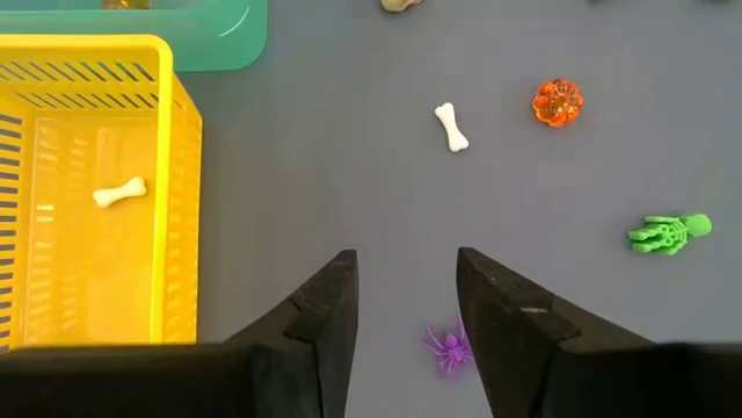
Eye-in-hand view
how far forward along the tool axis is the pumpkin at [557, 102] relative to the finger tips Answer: ~10.2cm
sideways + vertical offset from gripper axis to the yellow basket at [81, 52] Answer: 12.4cm to the left, then 6.1cm up
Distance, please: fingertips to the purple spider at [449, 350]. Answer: ~10.1cm
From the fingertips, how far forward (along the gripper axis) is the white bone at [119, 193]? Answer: ~8.5cm
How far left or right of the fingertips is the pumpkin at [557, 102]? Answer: 8.5cm to the right
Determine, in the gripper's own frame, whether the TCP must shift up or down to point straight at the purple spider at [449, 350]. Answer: down
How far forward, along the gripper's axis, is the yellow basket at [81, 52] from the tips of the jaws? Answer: ~6.3cm
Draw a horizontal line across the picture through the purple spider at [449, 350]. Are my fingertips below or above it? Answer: above
